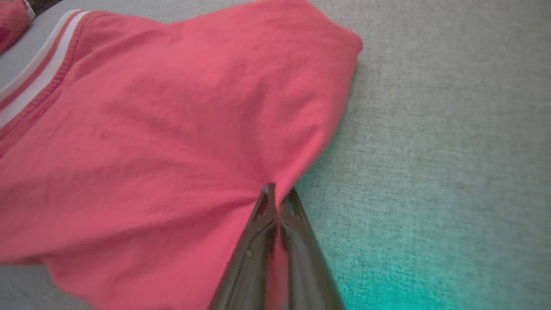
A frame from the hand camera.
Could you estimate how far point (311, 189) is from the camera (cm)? I'd estimate 9.9 centimeters.
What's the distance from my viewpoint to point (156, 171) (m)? I'd estimate 0.095 meters.
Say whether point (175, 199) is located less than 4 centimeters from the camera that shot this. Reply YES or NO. NO.
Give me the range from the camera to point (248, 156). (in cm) The depth is 9.8 centimeters.
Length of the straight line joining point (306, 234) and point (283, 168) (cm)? Around 3.4 centimeters, point to point.
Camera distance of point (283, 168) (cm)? Its depth is about 9.6 centimeters.
